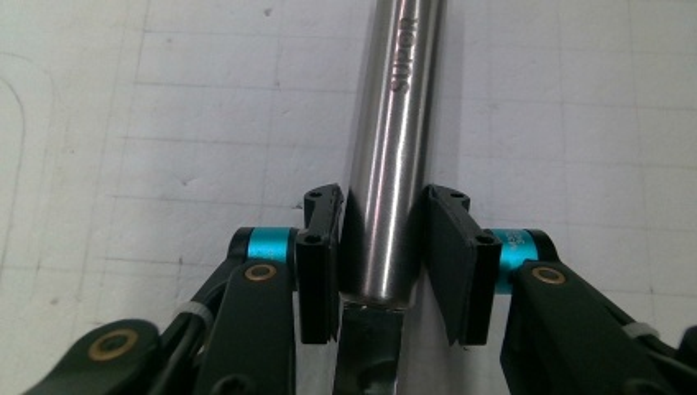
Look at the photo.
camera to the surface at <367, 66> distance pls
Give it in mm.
Roughly 113 mm.
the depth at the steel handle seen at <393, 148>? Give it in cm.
Depth: 9.1 cm.
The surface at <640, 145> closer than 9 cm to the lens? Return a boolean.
false
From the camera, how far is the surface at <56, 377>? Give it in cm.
Somewhere near 4.7 cm.
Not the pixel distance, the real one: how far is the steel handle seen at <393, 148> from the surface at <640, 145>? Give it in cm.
8.6 cm or so.
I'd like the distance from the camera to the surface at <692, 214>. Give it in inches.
4.4 in.
